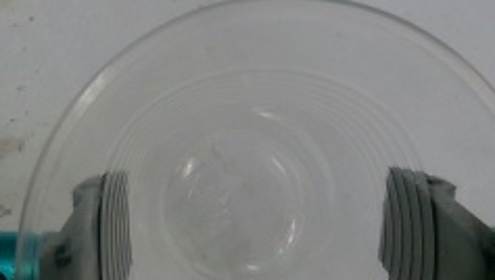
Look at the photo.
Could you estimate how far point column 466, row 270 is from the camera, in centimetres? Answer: 6.2
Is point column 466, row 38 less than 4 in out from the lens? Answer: no
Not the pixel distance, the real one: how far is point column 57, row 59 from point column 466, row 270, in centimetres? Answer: 20.1
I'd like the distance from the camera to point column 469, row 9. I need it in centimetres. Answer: 25.6
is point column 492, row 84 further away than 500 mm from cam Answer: no
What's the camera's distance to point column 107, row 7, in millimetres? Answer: 224
